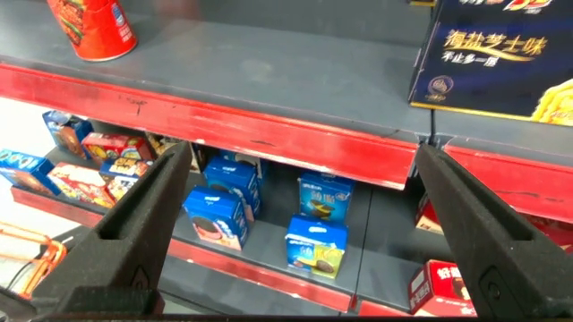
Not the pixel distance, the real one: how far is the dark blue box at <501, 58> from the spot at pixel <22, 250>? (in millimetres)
1529 mm

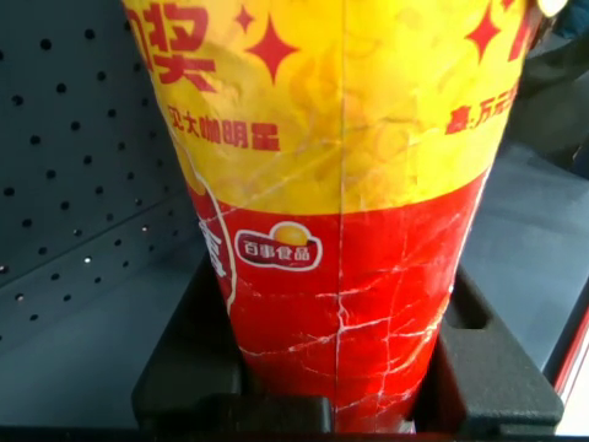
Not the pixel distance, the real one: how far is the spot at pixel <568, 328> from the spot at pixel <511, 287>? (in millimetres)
54 mm

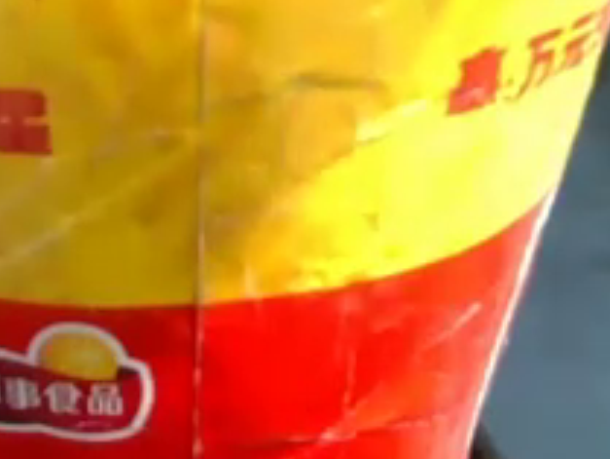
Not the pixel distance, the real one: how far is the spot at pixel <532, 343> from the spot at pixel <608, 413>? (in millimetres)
43 mm

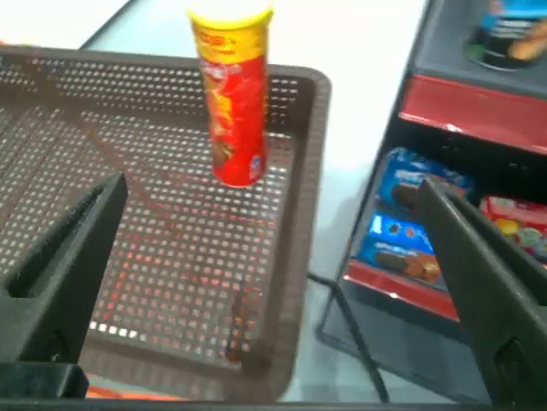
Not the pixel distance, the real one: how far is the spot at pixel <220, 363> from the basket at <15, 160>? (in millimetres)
361 mm

